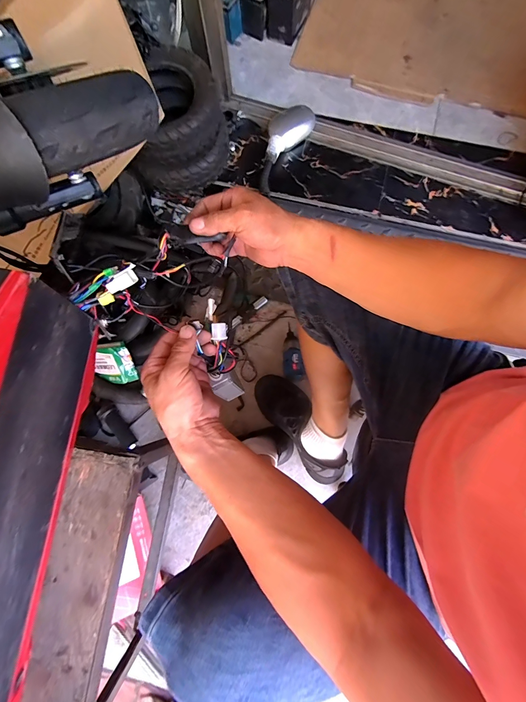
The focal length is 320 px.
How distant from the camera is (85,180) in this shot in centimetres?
40.0

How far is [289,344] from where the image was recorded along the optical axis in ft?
2.577

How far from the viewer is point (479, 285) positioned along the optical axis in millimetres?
331

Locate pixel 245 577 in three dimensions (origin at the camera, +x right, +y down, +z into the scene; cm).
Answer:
(-1.7, 22.3, 31.0)

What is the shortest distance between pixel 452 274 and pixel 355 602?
0.330 meters

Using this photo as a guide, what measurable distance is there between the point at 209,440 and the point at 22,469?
7.10 inches

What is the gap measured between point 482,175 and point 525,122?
217mm

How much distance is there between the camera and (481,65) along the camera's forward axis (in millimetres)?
889

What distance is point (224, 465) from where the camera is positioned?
0.334 m

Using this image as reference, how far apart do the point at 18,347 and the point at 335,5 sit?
1.248 metres

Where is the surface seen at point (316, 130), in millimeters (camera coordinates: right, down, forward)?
(143, -592, 847)

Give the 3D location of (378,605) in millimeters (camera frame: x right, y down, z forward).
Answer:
(98, 215, 267)

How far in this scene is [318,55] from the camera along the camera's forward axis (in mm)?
888

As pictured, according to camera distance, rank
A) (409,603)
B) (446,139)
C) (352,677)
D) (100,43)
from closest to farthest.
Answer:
(352,677) → (409,603) → (100,43) → (446,139)

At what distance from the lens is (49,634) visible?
0.396 metres

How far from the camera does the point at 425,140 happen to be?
84.6 centimetres

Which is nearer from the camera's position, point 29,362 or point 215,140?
point 29,362

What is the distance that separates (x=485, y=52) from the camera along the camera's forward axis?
2.950ft

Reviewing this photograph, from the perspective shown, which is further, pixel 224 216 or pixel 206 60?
pixel 206 60

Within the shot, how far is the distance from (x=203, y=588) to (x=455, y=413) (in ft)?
1.092

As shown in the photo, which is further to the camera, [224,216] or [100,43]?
[100,43]

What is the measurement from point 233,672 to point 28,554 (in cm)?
25.2

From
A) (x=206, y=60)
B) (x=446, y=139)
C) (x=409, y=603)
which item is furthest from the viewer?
(x=446, y=139)
